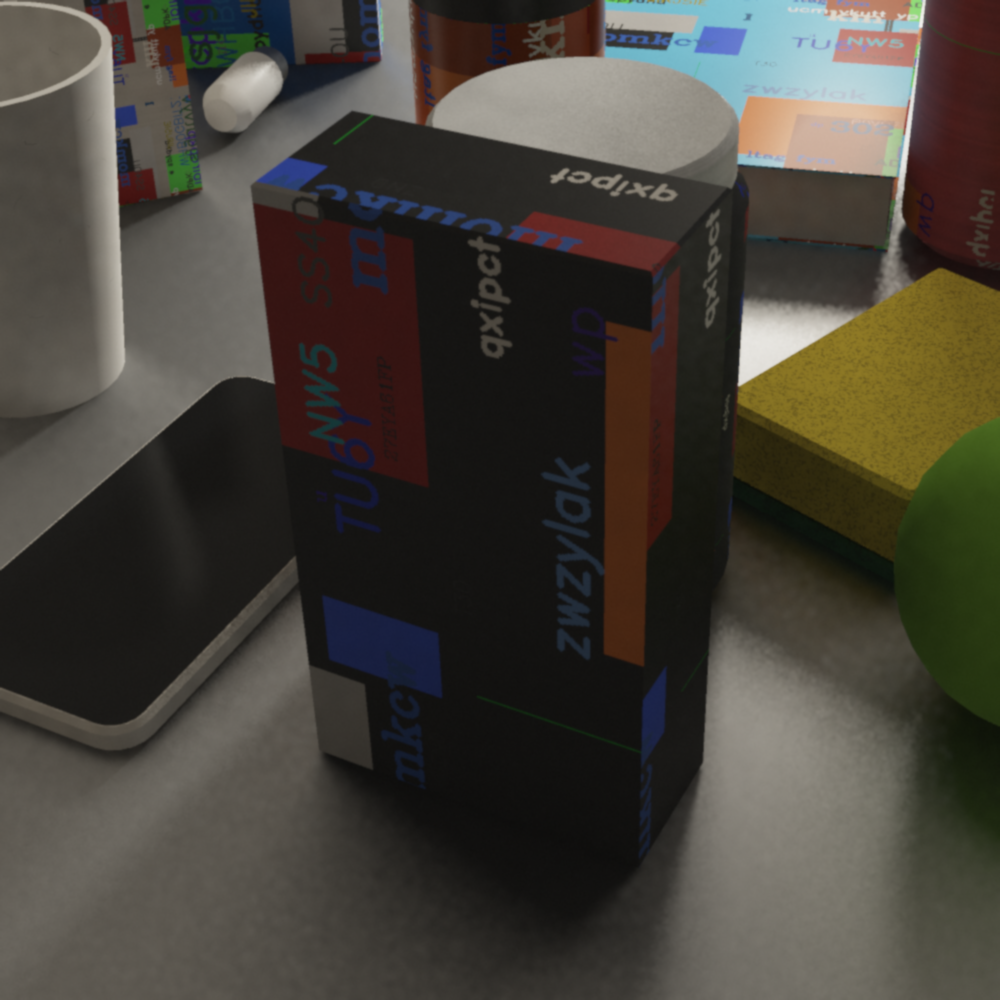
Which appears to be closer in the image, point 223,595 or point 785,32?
point 223,595

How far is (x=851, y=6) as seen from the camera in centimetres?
75.6

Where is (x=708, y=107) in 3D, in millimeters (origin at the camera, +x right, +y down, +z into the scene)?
(50, -93, 432)

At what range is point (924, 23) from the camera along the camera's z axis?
2.011 ft

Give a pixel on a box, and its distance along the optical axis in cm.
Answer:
(501,465), 36.9 cm

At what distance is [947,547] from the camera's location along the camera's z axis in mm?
418

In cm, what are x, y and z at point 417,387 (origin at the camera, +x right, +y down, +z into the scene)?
(-1.7, -2.3, 36.8)

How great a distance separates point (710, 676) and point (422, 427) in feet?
0.440

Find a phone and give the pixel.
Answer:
(151, 575)

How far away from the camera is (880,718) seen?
45.6cm

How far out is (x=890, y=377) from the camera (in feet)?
1.720

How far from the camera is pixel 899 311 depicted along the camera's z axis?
0.554 meters

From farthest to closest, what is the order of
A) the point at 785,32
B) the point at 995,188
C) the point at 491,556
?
the point at 785,32, the point at 995,188, the point at 491,556

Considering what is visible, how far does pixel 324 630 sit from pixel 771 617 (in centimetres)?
13.1

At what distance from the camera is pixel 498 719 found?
0.412 m

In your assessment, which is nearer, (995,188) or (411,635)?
(411,635)

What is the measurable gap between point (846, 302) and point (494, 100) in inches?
8.63

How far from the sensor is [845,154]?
64.5cm

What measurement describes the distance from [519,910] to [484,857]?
0.059 feet
